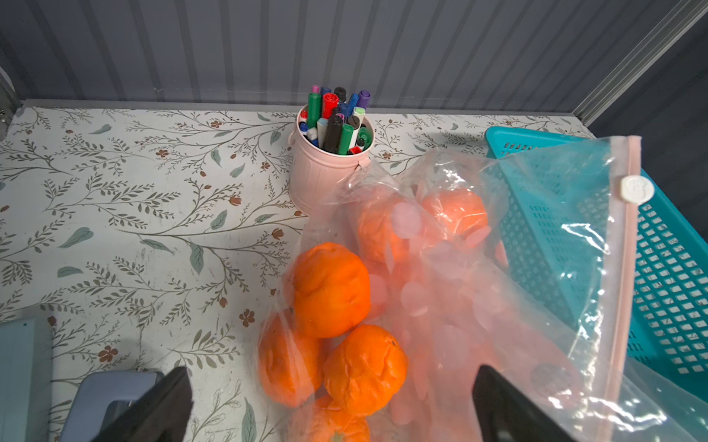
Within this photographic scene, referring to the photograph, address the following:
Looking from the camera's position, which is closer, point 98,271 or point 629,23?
point 98,271

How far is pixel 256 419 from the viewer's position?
0.265m

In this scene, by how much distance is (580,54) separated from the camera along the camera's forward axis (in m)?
0.662

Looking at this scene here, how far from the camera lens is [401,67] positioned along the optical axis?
55.4cm

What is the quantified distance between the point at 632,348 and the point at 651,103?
1.883 ft

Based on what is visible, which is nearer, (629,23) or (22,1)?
(22,1)

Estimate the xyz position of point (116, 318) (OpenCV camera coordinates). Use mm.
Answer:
(-236, 91, 272)

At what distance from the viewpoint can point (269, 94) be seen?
51.5 cm

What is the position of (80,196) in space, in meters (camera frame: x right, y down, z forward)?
(-0.329, -0.027, 0.323)

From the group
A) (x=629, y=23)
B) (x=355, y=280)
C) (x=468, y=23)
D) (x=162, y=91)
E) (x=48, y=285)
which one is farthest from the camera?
(x=629, y=23)

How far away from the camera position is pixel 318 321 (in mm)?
203

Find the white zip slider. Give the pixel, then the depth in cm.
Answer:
(636,189), 18.0 cm

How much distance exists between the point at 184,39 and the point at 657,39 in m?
0.936

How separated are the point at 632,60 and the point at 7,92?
46.17 inches

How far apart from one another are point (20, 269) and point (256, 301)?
237 millimetres

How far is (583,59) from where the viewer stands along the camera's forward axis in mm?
678

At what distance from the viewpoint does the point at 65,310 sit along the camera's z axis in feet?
0.864

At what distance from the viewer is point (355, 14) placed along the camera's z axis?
452mm
